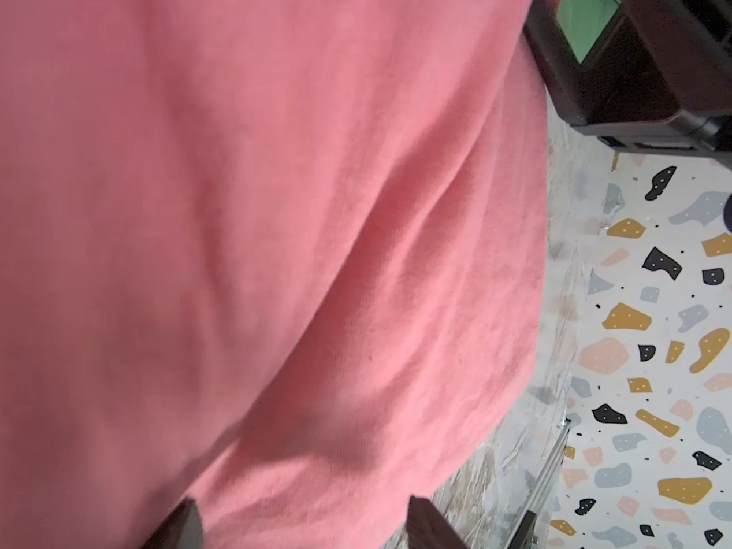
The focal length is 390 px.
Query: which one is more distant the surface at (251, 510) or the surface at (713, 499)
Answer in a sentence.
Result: As for the surface at (251, 510) and the surface at (713, 499), the farther away is the surface at (713, 499).
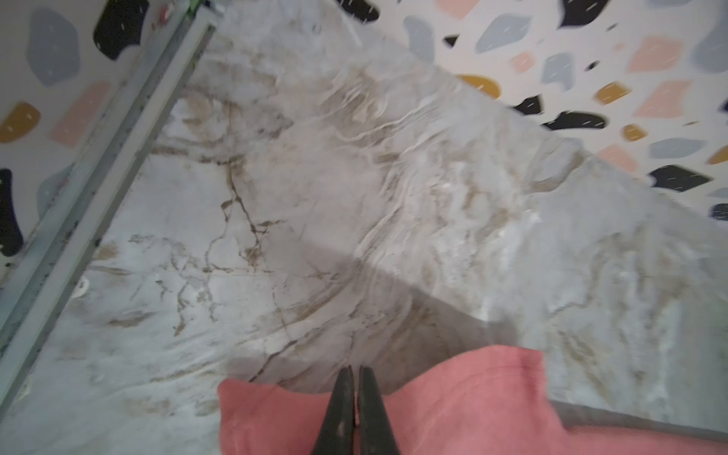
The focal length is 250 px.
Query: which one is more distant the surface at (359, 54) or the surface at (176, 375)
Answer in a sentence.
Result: As for the surface at (359, 54) and the surface at (176, 375), the farther away is the surface at (359, 54).
